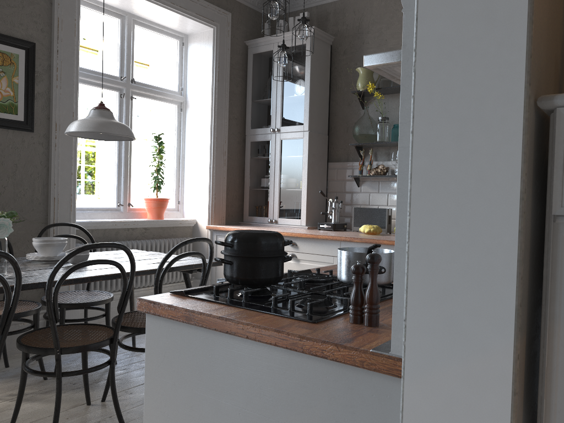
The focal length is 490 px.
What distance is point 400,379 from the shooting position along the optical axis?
87cm

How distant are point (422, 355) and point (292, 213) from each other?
3.97 metres

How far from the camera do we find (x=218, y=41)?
15.6 feet

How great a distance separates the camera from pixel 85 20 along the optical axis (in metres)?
7.81

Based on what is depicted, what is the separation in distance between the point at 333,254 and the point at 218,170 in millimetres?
1599

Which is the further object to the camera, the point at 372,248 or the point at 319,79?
the point at 319,79

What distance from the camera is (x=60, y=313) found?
118 inches

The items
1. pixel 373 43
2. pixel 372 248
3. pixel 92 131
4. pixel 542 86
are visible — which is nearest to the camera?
pixel 542 86

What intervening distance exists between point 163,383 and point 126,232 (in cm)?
329

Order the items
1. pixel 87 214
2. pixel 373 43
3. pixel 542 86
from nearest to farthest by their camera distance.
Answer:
pixel 542 86 → pixel 87 214 → pixel 373 43

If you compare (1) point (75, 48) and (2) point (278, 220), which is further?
(2) point (278, 220)

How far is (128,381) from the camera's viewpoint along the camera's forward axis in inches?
115

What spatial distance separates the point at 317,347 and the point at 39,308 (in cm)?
251

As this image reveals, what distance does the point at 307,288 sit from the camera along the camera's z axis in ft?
4.93

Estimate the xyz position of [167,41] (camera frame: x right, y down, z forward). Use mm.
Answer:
(-2534, -3191, 9132)

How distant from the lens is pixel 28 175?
3389mm

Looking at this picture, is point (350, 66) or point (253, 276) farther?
point (350, 66)

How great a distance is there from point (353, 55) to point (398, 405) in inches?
172

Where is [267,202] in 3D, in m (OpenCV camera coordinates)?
(-0.36, -0.09, 4.92)

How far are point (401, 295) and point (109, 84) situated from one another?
409cm

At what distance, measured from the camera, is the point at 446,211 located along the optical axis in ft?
2.50

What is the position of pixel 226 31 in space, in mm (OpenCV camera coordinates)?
(-763, -1788, 4835)

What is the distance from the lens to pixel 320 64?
4.73 m
